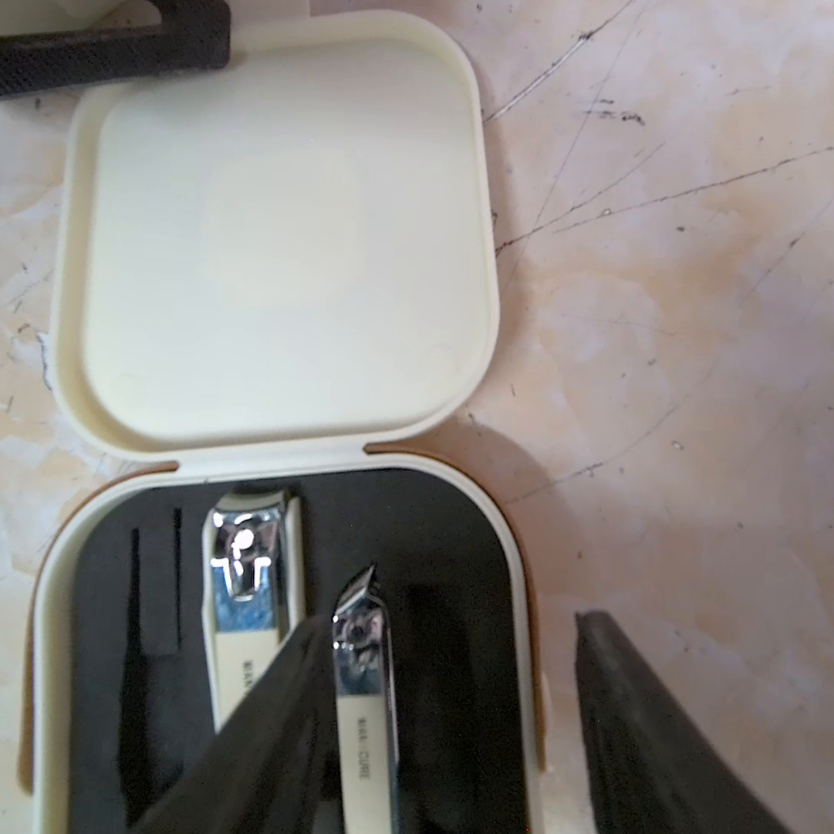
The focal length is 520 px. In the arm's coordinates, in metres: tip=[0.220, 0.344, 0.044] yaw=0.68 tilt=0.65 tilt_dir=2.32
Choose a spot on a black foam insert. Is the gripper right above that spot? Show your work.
Black foam insert: at (393, 518)
Where the gripper would land: (450, 623)
Gap right in the picture ≈ -0.014 m
Gap up in the picture ≈ 0.023 m
Picture right, in the arm's axes = (cos(yaw), sin(yaw)) = (cos(0.68), sin(0.68)) = (0.778, 0.629)
Picture up, in the arm's axes = (-sin(yaw), cos(yaw)) = (-0.629, 0.778)
Move = gap right × picture right + gap up × picture up = -0.014 × (0.778, 0.629) + 0.023 × (-0.629, 0.778) = (-0.025, 0.009) m
Target = tip + move = (0.220, 0.344) + (-0.025, 0.009) = (0.195, 0.353) m
Length of the move = √((-0.025)² + 0.009²) = 0.027 m
Lined up (within 0.02 m)? 0.027 ≥ 0.02, so no
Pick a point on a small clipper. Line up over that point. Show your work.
Small clipper: at (362, 623)
Where the gripper would land: (450, 623)
Gap right in the picture ≈ -0.020 m
Gap up in the picture ≈ 0.001 m
Picture right, in the arm's axes = (cos(yaw), sin(yaw)) = (cos(0.68), sin(0.68)) = (0.778, 0.629)
Picture up, in the arm's axes = (-sin(yaw), cos(yaw)) = (-0.629, 0.778)
Move = gap right × picture right + gap up × picture up = -0.020 × (0.778, 0.629) + 0.001 × (-0.629, 0.778) = (-0.016, -0.012) m
Target = tip + move = (0.220, 0.344) + (-0.016, -0.012) = (0.204, 0.332) m
Length of the move = √((-0.016)² + (-0.012)²) = 0.02000 m
Lined up before moving (within 0.02 m)? 0.02000 ≥ 0.02, so no
